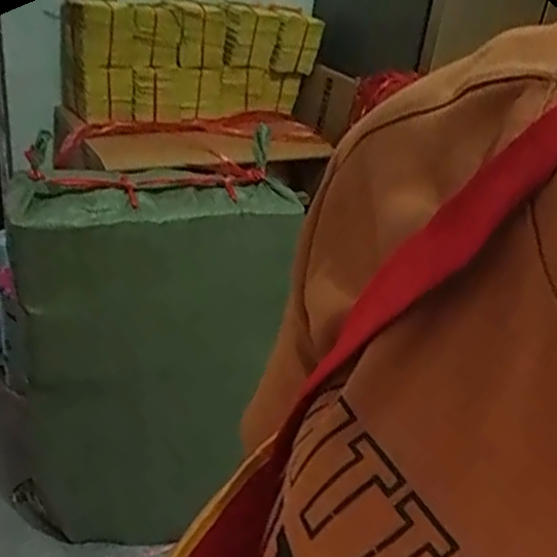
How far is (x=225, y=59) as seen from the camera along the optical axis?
6.069ft

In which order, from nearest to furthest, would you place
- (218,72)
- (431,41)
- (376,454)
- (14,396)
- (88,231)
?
(376,454) → (88,231) → (431,41) → (218,72) → (14,396)

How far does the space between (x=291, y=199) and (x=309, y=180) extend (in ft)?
1.267

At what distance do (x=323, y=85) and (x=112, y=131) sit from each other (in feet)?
2.165

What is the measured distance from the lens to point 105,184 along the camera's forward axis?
122.6cm

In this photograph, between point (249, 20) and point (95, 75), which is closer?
point (95, 75)

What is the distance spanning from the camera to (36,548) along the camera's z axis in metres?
1.520

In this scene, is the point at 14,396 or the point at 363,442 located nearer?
the point at 363,442

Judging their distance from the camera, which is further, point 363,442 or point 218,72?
point 218,72

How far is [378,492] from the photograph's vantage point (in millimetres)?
173

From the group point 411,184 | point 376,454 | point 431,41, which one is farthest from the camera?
point 431,41

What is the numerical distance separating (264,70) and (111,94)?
46.4 centimetres

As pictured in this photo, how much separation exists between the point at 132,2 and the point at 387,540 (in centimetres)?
182.0

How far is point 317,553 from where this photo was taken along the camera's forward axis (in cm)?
17.3

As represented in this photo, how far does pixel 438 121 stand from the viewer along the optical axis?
224mm

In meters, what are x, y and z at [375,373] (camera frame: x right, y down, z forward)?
(0.028, 0.028, 0.193)

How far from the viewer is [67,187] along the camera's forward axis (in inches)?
45.66

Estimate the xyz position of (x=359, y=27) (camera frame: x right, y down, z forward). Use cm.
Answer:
(20.6, -64.1, 169.3)

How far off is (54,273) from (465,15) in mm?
1105

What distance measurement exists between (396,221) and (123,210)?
1021mm

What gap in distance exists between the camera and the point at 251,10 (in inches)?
75.95

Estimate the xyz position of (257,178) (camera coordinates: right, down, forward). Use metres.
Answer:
(-0.044, -0.211, 1.390)

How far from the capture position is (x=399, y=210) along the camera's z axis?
0.732 ft
